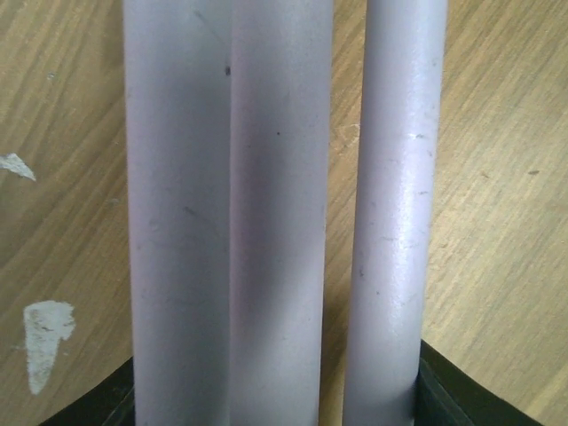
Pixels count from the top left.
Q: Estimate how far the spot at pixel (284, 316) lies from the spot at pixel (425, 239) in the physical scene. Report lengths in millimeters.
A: ~29 mm
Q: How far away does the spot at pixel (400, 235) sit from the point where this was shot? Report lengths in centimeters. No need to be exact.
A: ~6 cm
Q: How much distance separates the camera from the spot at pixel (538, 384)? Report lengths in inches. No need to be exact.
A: ~4 in
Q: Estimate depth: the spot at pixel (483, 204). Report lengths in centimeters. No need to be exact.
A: ~11 cm
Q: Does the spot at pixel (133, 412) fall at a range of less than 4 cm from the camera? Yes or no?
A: No
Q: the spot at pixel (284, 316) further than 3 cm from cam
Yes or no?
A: Yes
